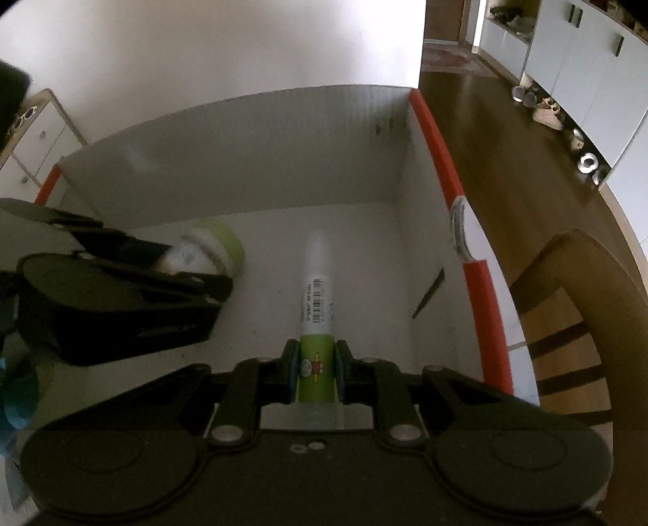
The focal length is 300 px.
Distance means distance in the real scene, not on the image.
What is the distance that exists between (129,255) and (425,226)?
0.176 metres

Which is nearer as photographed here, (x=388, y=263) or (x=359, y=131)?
(x=359, y=131)

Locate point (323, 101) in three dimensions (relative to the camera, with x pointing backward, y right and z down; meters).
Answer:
(-0.156, 0.003, -0.101)

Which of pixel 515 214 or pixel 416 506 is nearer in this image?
pixel 416 506

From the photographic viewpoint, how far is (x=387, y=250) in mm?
218

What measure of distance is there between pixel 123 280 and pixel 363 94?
154 mm

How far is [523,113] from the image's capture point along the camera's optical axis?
1429 mm

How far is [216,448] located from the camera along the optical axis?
0.051m

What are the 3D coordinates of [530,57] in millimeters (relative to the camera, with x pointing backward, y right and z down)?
(-1241, 1440, -1475)

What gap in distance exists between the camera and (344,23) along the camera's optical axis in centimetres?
66.8

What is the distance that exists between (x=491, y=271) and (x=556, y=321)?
966mm

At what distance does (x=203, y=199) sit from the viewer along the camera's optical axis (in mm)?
227

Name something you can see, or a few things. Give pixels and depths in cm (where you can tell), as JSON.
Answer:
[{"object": "wooden chair", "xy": [606, 307]}, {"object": "box", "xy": [251, 161], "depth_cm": 19.6}]

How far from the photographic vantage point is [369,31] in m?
0.697

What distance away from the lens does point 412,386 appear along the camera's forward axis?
86 mm

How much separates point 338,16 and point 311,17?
0.269ft

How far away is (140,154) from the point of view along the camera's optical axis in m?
0.178

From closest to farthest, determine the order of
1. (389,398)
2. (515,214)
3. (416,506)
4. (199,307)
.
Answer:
(416,506), (389,398), (199,307), (515,214)
